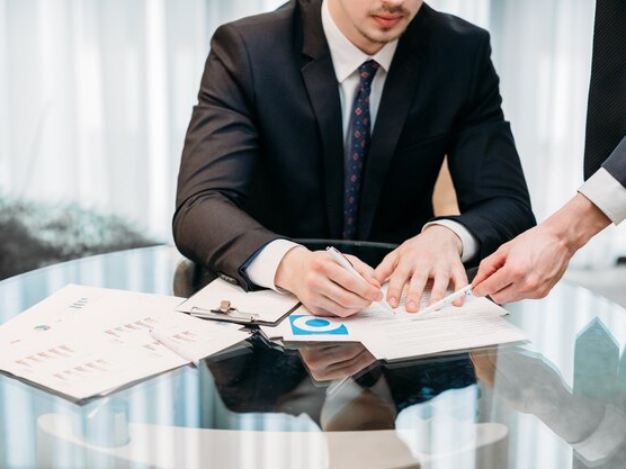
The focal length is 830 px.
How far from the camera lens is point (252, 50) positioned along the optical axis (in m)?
2.01

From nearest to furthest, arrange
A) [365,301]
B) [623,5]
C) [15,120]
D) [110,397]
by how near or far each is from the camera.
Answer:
[110,397] < [365,301] < [623,5] < [15,120]

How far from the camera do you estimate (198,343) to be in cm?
129

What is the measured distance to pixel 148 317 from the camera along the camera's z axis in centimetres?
140

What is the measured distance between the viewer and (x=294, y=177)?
2052 mm

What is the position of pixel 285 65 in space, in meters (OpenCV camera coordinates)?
(-0.07, -0.41, 2.00)

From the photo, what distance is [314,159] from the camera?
80.3 inches

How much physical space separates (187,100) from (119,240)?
0.80 meters

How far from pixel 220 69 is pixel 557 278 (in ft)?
3.29

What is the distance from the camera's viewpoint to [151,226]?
4297mm

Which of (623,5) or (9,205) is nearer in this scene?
(623,5)

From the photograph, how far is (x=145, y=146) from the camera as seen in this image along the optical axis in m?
4.22

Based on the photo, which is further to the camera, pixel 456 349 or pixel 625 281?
pixel 625 281

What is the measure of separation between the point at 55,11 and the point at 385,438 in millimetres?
3596

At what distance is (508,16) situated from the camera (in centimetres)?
419

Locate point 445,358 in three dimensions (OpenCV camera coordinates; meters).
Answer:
(0.20, 0.19, 1.26)

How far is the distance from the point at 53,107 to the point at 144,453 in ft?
11.3

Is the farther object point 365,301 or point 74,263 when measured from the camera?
point 74,263

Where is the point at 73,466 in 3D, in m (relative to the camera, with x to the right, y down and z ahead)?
(-0.28, 0.27, 0.98)

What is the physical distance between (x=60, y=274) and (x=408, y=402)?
893 mm

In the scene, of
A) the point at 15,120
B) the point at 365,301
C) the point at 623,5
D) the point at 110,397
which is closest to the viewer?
the point at 110,397

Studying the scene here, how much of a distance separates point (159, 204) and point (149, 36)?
0.85 metres

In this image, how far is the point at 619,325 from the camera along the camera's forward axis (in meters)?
1.47
